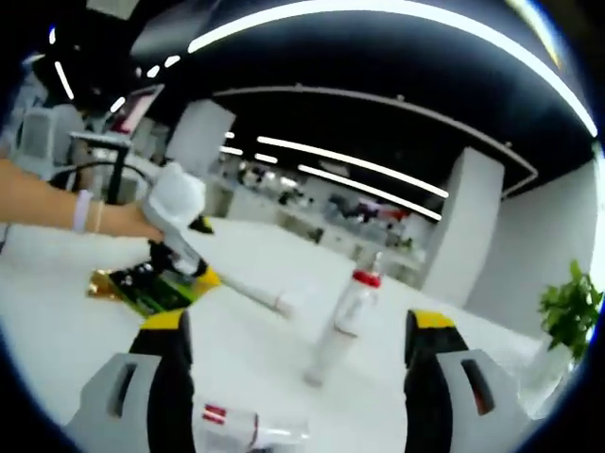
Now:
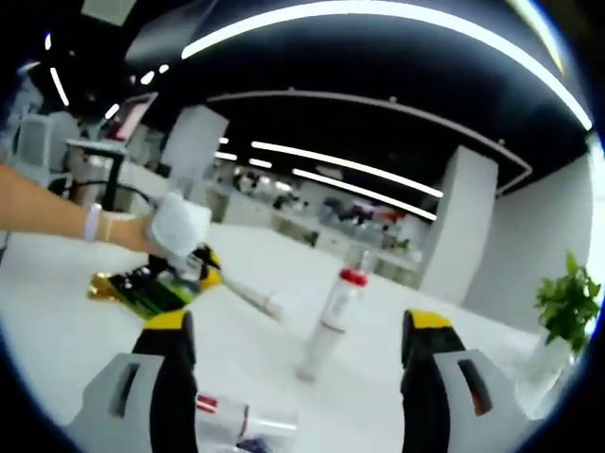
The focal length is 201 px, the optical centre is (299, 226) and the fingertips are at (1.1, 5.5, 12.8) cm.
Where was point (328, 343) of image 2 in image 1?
[340, 348]
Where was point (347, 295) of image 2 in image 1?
[361, 299]
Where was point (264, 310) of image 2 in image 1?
[275, 311]
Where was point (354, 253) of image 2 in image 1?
[366, 254]
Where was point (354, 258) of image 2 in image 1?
[366, 258]
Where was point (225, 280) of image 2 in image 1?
[227, 281]
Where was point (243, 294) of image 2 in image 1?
[250, 295]
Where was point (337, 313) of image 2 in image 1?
[351, 318]
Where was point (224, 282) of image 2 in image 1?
[226, 283]
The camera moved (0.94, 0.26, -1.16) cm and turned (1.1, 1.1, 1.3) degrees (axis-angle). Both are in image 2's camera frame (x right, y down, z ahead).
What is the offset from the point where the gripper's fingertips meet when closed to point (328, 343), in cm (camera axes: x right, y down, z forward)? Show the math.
Match in image 1: (340, 348)
Lens distortion: too large to triangulate
Depth by eye ≈ 17.4 cm
Right of the camera ≈ 2.9 cm
Down from the camera ≈ 11.7 cm
Offset = (right, down, depth) - fingertips = (2.9, 11.7, 17.4) - (1.1, 5.5, 12.8) = (1.8, 6.2, 4.6) cm
Between the fingers? no
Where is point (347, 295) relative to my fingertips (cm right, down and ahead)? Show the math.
Match in image 1: (361, 299)
Lens distortion: too large to triangulate
Depth by eye ≈ 18.5 cm
Right of the camera ≈ 4.7 cm
Down from the camera ≈ 6.8 cm
Offset = (right, down, depth) - fingertips = (4.7, 6.8, 18.5) - (1.1, 5.5, 12.8) = (3.6, 1.3, 5.7) cm
Between the fingers? no
